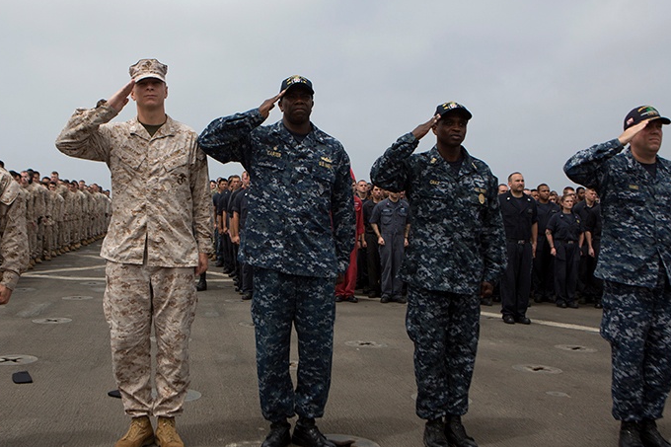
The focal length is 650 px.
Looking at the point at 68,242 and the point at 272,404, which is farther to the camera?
the point at 68,242

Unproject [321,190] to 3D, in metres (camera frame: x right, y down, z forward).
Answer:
(-0.09, -0.20, 3.96)

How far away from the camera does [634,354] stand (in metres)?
4.22

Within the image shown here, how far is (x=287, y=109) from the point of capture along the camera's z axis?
3.93 metres

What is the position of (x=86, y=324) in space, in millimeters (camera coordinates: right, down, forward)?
(-3064, 1240, 7813)

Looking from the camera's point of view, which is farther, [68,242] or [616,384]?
[68,242]

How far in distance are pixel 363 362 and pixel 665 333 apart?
274 centimetres

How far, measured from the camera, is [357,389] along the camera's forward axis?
531cm

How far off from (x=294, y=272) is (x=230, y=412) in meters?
1.36

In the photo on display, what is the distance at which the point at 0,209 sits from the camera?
3.61 metres

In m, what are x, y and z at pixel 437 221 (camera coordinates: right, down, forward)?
(0.63, -0.02, 4.13)

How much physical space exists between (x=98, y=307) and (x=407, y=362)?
5075mm

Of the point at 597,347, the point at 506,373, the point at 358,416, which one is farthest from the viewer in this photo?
the point at 597,347

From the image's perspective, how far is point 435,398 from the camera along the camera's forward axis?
408 centimetres

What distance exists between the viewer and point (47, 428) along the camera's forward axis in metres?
4.05

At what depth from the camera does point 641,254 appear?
4.23 m

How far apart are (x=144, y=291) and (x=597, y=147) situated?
9.76ft

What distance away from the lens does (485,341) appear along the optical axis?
7.76 m

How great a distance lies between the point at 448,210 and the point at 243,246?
4.22ft

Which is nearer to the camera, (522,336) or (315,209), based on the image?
(315,209)

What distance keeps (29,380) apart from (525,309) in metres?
6.68

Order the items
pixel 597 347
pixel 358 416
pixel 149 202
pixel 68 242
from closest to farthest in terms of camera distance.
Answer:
1. pixel 149 202
2. pixel 358 416
3. pixel 597 347
4. pixel 68 242

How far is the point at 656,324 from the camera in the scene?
4.28m
